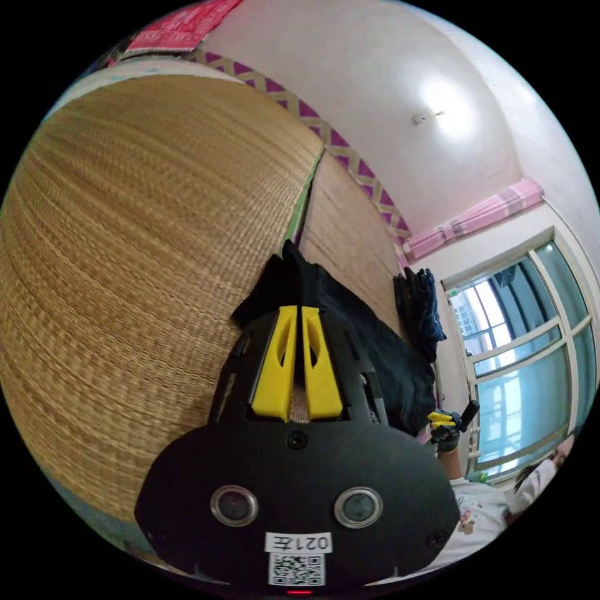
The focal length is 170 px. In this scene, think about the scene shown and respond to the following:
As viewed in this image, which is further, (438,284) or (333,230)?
(438,284)

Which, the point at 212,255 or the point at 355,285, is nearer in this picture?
the point at 212,255

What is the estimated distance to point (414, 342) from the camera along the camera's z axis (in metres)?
0.749

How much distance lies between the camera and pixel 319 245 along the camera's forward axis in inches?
17.08

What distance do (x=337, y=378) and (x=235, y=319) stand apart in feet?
0.552

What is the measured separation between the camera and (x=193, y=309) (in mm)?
173

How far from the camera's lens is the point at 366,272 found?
2.056ft

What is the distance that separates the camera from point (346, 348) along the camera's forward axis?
88 millimetres

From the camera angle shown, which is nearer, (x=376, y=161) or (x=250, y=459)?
(x=250, y=459)

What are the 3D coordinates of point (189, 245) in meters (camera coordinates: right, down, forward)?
(-0.144, -0.073, 0.187)

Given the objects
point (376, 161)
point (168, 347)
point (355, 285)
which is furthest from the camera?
point (376, 161)

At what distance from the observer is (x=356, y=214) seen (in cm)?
87.4

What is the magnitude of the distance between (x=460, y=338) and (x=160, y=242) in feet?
6.720

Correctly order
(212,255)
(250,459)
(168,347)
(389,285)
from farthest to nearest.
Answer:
(389,285) > (212,255) > (168,347) > (250,459)

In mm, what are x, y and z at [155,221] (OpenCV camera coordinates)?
(-183, -102, 157)

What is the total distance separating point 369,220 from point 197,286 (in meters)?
1.210

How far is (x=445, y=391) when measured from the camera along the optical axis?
113.9 cm

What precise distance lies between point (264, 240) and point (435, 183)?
2.295 meters

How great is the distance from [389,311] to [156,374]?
0.731m

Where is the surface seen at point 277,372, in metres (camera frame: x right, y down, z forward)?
(-0.012, 0.031, 0.076)

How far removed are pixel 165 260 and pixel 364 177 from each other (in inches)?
84.97

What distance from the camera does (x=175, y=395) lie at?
0.428 ft

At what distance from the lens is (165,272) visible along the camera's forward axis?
0.158m
